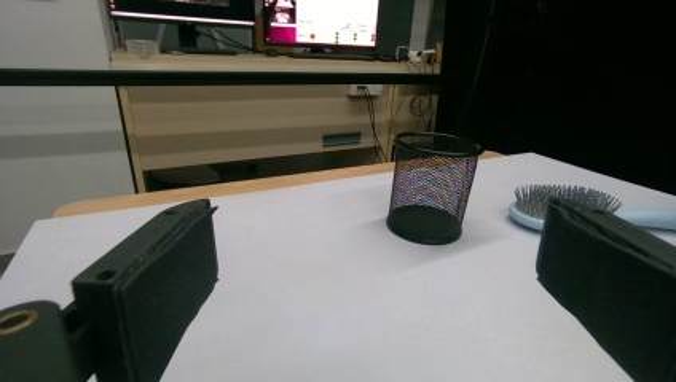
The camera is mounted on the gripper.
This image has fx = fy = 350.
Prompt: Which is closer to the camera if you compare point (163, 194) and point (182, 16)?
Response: point (163, 194)

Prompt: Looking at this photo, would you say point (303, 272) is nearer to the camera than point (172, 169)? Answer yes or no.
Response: yes

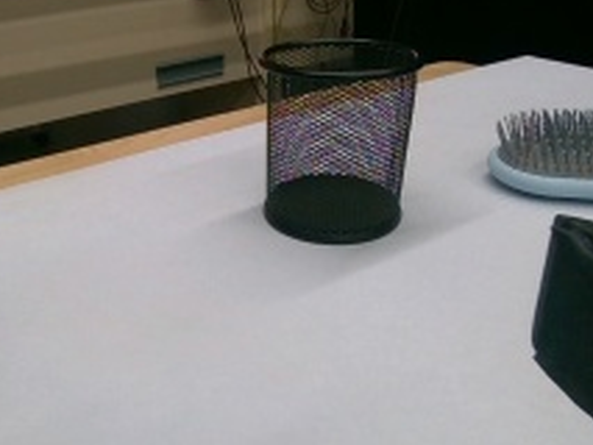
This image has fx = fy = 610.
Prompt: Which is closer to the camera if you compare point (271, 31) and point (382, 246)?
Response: point (382, 246)

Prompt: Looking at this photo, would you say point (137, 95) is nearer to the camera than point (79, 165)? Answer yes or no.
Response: no

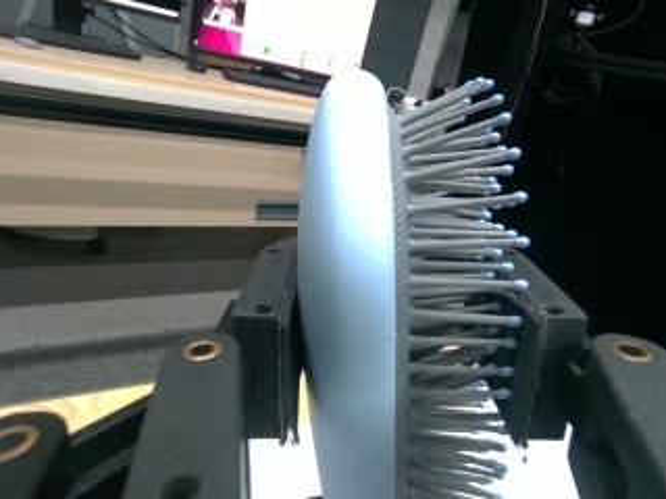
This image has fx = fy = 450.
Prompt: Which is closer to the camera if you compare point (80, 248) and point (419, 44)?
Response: point (80, 248)

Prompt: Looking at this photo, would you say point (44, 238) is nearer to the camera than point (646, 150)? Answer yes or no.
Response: no

